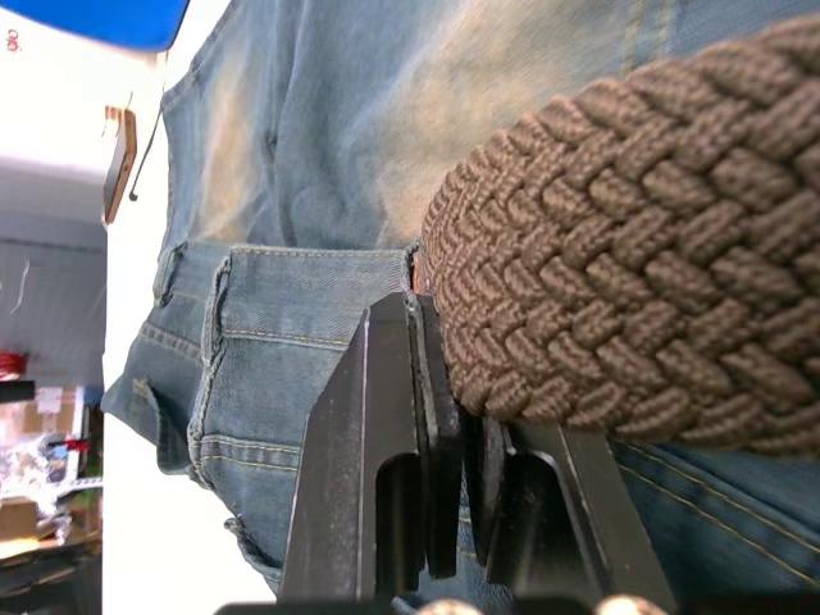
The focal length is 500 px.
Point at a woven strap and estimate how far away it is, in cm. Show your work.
Position in the image: (622, 265)
Edges: (621, 81), (621, 436)
Size in pixels = 436 - 81 = 355 px
Physical size ~ 4.0 cm
Distance = focal length * physical size / size in pixels = 500 * 4.0 / 355 = 5.6 cm
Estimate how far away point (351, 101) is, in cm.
22.7
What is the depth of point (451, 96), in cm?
17.9
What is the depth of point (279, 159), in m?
0.250
